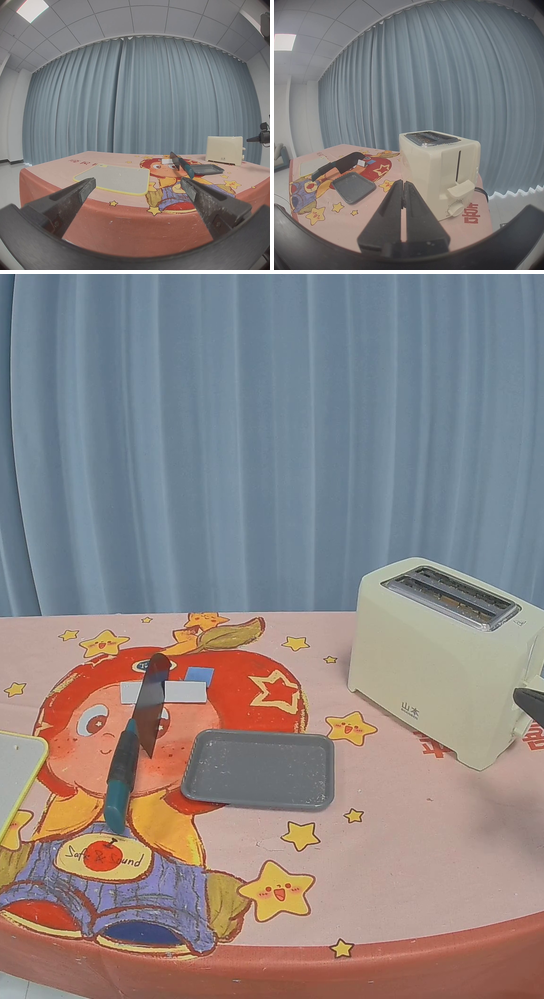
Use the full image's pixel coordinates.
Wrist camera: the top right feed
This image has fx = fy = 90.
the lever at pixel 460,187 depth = 5.0 inches
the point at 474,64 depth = 26.3 inches
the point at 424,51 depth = 31.9 inches
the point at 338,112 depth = 67.8 inches
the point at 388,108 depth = 45.0 inches
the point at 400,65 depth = 37.8 inches
